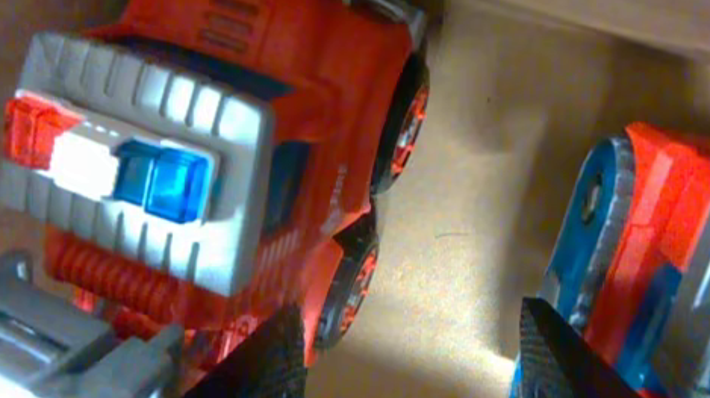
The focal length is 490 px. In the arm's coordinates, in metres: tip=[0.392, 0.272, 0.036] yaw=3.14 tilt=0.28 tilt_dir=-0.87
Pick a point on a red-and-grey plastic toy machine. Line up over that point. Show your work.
Red-and-grey plastic toy machine: at (215, 120)
Spot straight below the gripper: (427, 243)
Gap right in the image ≈ -0.021 m
Gap up in the image ≈ 0.044 m
Image right, in the arm's axes = (cos(yaw), sin(yaw)) = (cos(3.14), sin(3.14)) = (-1.000, 0.002)
Image up, in the arm's axes = (-sin(yaw), cos(yaw)) = (-0.002, -1.000)
Move = gap right · image right + gap up · image up = -0.021 · (-1.000, 0.002) + 0.044 · (-0.002, -1.000) = (0.021, -0.044) m
Target = tip + move = (0.392, 0.272) + (0.021, -0.044) = (0.413, 0.228) m
Distance to move = √(0.021² + (-0.044)²) = 0.049 m
Lined up before moving (within 0.02 m)? 0.049 ≥ 0.02, so no
